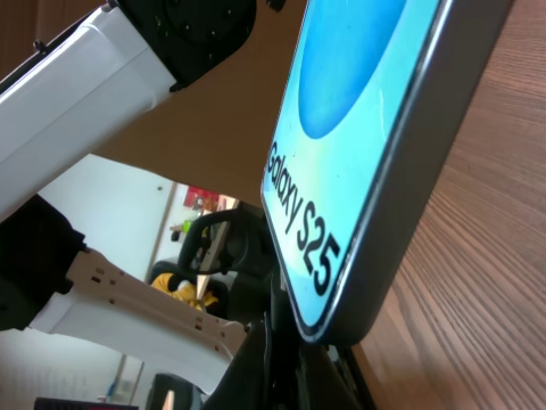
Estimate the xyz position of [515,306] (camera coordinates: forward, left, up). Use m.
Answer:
(0.286, -0.194, -0.081)

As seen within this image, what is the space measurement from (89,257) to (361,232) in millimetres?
338

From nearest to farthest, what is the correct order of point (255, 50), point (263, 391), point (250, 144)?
point (263, 391) < point (255, 50) < point (250, 144)

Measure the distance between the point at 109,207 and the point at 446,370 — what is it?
2.23 m

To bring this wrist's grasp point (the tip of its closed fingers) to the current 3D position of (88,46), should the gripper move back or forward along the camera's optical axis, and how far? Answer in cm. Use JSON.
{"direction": "forward", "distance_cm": 12.1}

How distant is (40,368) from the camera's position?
259.8 centimetres

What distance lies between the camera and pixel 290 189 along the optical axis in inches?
3.00

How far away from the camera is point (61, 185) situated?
2.16m

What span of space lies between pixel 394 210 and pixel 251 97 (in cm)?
75.3

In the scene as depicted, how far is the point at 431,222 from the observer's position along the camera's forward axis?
1.316ft

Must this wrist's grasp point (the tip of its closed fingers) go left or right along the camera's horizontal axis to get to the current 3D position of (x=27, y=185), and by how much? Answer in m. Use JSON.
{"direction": "left", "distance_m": 0.170}

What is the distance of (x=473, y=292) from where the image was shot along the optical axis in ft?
1.07

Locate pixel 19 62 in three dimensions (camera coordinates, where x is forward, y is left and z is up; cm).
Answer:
(74.9, 50.8, 28.7)

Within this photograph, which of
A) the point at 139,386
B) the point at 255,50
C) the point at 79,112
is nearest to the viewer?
the point at 79,112

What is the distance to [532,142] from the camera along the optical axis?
1.015ft

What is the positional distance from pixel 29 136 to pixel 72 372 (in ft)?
9.83

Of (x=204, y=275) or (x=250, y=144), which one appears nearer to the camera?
(x=250, y=144)

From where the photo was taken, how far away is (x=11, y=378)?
2.59 m

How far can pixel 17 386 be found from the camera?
261.5cm

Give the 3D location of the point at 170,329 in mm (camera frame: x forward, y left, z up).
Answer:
(344, 95, -115)

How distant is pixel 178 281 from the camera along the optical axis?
2342 millimetres

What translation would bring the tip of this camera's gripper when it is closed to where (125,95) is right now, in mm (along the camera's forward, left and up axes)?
(138, 95, 103)

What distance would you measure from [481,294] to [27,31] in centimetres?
88.2

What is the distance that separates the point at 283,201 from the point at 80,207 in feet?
7.95

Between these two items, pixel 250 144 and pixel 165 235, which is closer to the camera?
pixel 250 144

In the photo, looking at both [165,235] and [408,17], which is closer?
[408,17]

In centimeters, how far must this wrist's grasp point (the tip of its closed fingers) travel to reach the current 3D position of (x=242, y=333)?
32.8
